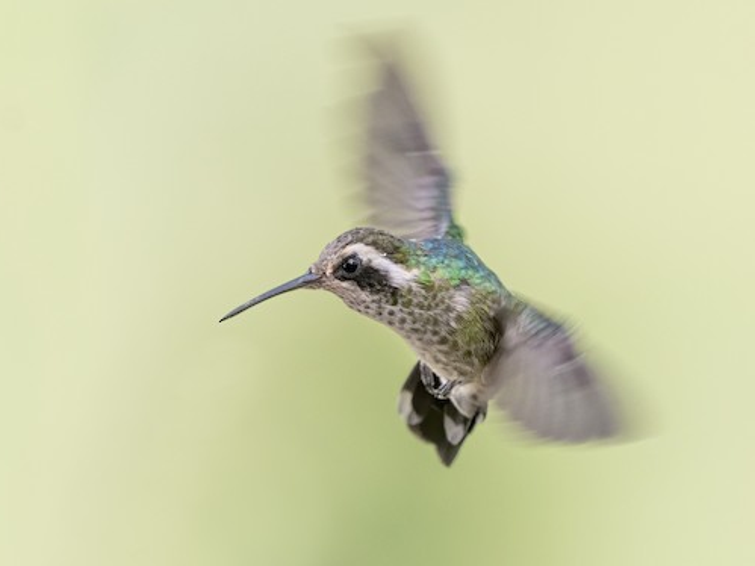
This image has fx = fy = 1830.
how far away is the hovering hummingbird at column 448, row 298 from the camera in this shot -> 319 millimetres.
